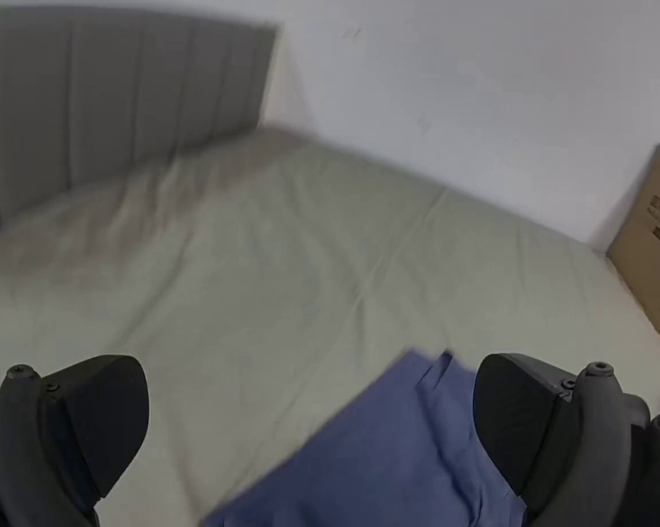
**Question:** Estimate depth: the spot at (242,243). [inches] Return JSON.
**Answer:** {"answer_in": 21.5}

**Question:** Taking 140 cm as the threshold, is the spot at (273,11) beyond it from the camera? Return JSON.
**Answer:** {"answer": false}

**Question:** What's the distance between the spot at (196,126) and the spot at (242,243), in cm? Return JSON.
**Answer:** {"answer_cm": 44.3}

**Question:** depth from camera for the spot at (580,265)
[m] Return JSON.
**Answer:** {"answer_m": 0.845}

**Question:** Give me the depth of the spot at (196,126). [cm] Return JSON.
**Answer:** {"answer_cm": 76.1}

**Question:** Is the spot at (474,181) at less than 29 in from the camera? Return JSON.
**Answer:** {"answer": false}

